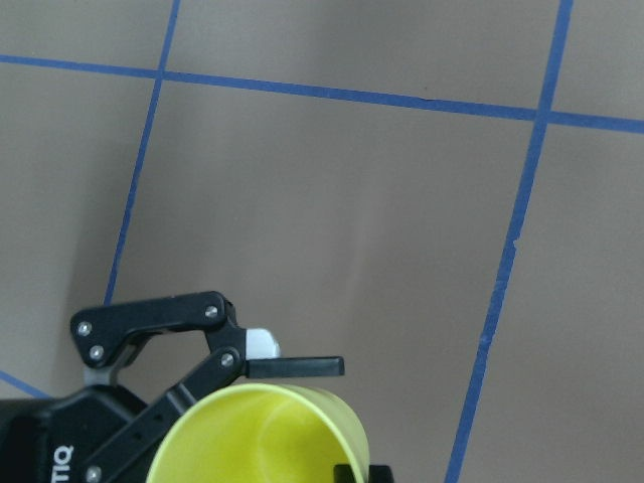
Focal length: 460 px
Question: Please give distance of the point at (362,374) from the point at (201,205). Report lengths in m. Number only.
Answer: 0.235

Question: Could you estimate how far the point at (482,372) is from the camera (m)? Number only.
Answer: 0.371

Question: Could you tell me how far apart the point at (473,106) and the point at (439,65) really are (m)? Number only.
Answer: 0.048

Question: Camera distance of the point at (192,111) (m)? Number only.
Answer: 0.496

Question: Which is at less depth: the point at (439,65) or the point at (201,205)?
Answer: point at (439,65)

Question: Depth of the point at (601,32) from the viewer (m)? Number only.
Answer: 0.359

